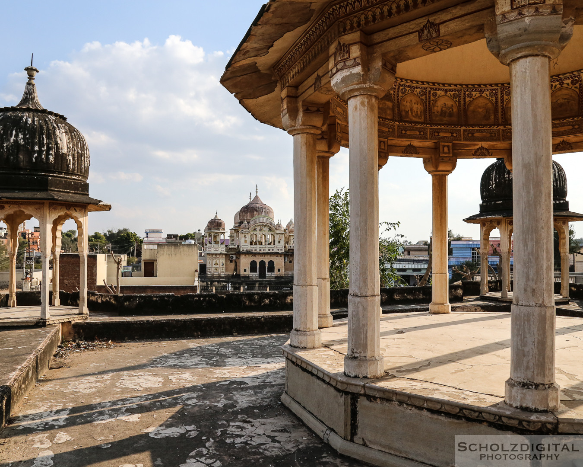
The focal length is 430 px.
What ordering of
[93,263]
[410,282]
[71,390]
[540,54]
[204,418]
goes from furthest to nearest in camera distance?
[410,282]
[93,263]
[71,390]
[204,418]
[540,54]

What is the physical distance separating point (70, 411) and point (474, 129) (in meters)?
8.99

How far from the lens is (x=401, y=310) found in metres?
12.6

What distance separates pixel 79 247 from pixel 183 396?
6.80 m

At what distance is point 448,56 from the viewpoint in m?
7.87

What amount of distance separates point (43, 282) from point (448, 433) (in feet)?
34.3

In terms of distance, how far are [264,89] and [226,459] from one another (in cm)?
557

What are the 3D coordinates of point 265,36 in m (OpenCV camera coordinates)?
(-0.33, -2.56, 5.57)

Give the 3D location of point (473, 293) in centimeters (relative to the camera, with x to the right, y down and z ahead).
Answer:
(767, 254, 1808)

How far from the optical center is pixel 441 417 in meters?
4.00

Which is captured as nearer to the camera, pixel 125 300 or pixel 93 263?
pixel 125 300

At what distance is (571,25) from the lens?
13.0ft

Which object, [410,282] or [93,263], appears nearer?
[93,263]

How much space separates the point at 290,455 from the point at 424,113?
23.5 feet

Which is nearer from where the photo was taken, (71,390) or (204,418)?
(204,418)

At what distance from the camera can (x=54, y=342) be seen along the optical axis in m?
9.92

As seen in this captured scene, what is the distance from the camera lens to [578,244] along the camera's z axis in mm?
51688

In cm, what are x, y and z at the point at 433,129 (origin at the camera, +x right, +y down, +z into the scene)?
(303, -221, 912)

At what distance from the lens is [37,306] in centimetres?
1364

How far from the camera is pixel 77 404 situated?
6.45 metres

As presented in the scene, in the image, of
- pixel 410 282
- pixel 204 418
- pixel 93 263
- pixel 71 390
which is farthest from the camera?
pixel 410 282

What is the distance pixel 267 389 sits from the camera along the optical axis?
23.6ft

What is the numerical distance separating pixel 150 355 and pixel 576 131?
1011cm
